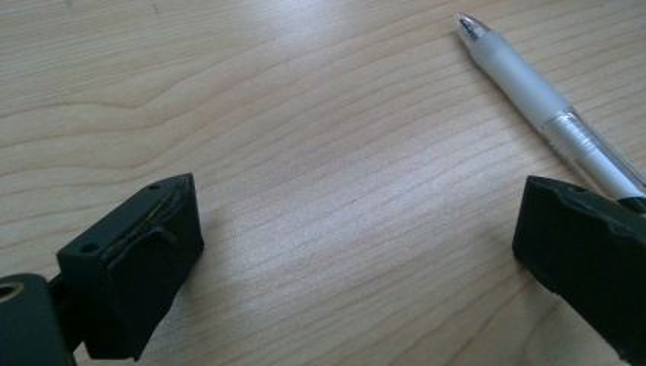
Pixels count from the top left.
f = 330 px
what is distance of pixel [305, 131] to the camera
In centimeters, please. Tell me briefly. Pixel [305, 131] sits 11.3 centimeters from the camera.
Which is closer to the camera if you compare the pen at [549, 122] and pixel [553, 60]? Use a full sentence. Weighing the pen at [549, 122] against pixel [553, 60] for camera distance, the nearer is the pen at [549, 122].
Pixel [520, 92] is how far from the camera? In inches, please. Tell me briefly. Pixel [520, 92] appears at a camera distance of 4.3 inches.
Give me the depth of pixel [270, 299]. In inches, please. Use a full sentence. From the viewpoint of this photo, pixel [270, 299] is 3.6 inches away.
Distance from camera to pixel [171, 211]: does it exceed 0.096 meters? nope
